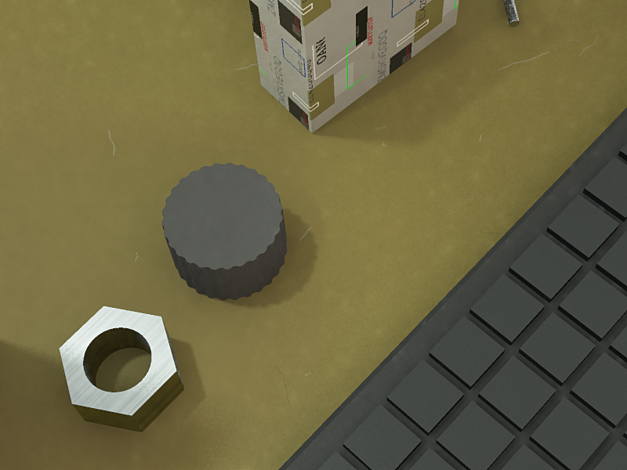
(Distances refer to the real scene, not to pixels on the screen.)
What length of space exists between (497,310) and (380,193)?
0.063m

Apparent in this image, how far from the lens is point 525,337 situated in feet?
1.071

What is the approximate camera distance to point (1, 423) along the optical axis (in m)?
0.335

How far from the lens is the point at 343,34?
1.133 ft

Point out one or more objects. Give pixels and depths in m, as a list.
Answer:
- cap (226,230): 0.336 m

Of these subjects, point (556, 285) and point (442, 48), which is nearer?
point (556, 285)

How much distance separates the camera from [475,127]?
1.239 feet

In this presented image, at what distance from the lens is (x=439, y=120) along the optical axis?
0.380m

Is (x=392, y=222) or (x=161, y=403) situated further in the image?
(x=392, y=222)

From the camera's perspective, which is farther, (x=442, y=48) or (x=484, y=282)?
(x=442, y=48)

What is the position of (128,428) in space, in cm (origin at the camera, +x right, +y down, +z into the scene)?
(-5.7, 6.0, 33.1)

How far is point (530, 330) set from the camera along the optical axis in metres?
0.327

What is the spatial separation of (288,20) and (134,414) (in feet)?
0.420

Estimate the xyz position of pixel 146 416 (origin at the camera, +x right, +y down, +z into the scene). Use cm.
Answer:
(-5.0, 5.5, 32.6)

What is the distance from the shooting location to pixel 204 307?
35.0cm

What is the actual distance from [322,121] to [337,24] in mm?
48

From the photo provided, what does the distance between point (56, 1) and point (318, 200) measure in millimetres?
133

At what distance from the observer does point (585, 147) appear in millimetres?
372
